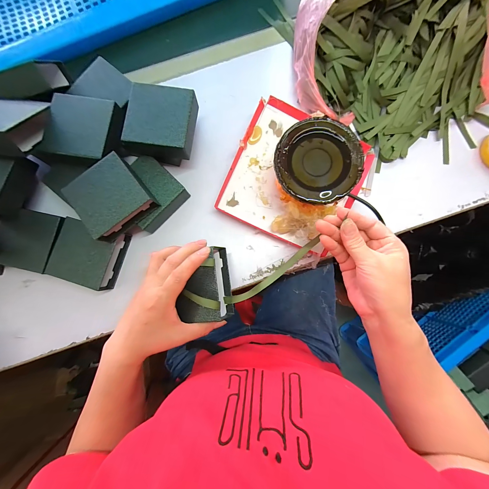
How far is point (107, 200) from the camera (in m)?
0.30
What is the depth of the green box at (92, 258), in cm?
34.4
